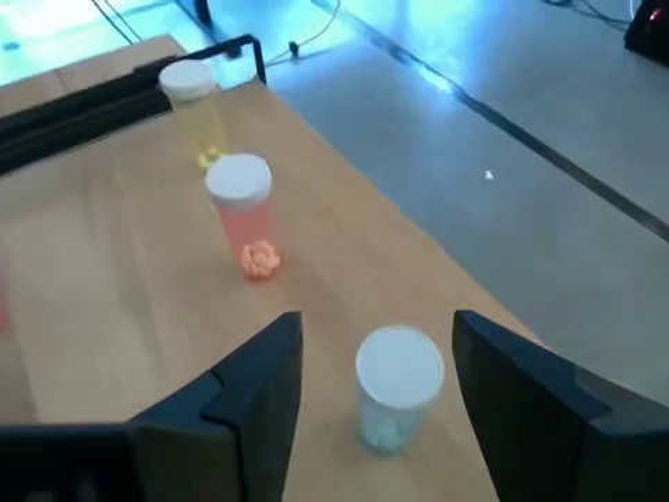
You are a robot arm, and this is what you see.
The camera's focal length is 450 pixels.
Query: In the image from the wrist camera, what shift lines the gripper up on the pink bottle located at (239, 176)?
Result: Left by 5.3 centimeters, up by 1.9 centimeters
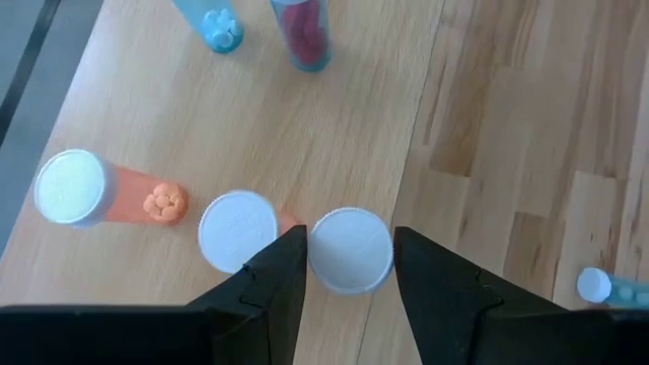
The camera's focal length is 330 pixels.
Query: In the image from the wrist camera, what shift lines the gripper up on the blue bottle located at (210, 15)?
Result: Left by 6.8 centimeters, up by 7.9 centimeters
